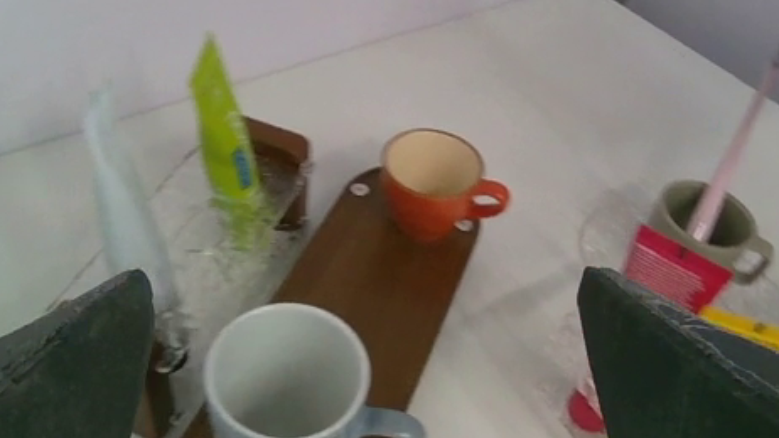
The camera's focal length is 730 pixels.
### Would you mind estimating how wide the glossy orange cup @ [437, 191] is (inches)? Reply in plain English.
In reality, the glossy orange cup @ [437, 191] is 2.7 in wide.

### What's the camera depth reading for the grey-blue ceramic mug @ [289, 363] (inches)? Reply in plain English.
The camera sees the grey-blue ceramic mug @ [289, 363] at a depth of 13.1 in.

